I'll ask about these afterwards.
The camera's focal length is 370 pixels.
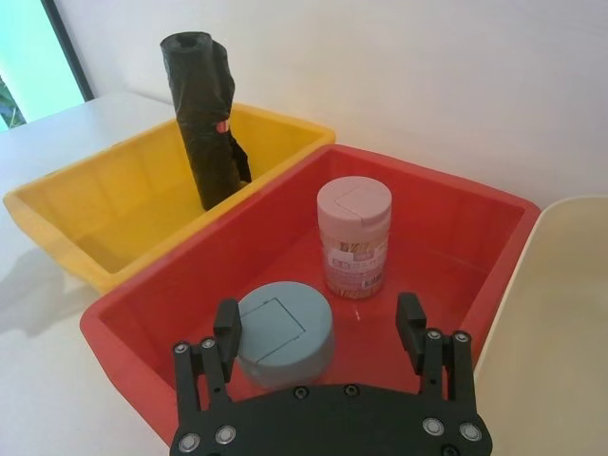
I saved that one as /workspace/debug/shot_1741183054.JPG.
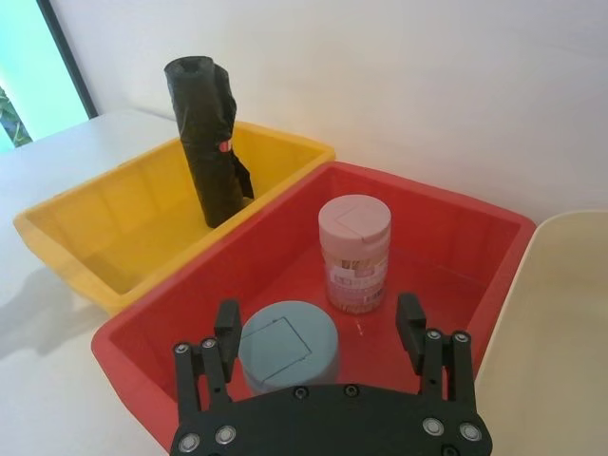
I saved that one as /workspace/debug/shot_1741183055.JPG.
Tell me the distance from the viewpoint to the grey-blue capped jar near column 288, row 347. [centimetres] 17.7
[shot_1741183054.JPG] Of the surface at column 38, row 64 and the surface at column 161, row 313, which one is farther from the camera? surface at column 38, row 64
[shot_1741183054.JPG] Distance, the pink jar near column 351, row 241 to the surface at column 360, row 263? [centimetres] 2.2
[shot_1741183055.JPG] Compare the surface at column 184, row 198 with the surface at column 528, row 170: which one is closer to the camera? surface at column 528, row 170
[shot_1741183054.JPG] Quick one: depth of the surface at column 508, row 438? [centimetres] 20.7
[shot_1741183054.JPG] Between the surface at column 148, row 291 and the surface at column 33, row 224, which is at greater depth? surface at column 33, row 224
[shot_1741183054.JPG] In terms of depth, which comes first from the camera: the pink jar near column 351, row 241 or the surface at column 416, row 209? pink jar near column 351, row 241
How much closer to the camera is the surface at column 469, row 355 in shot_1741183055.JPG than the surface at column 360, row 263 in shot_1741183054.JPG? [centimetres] 11.3
